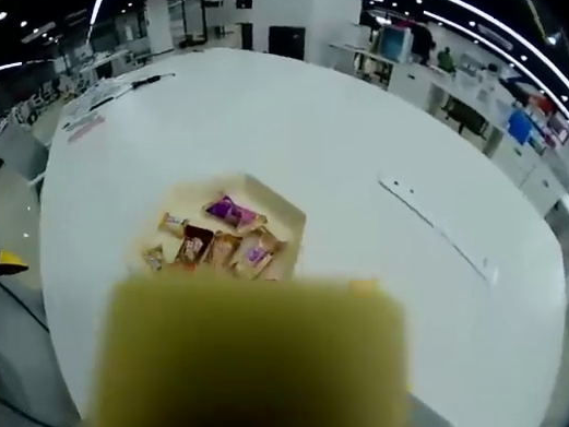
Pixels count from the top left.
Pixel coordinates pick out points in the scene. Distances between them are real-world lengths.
* **point 103,152 distance from point 430,308:** 70.0 centimetres
* **closer one (point 200,52, point 188,71):** point 188,71
* **farthest of point 350,193 and point 210,39:** point 210,39
* **measured depth of point 103,152:** 41.0 centimetres
* **range point 188,71 to point 350,193:** 96.6 centimetres
* **point 430,308 observed depth:** 23.6 centimetres
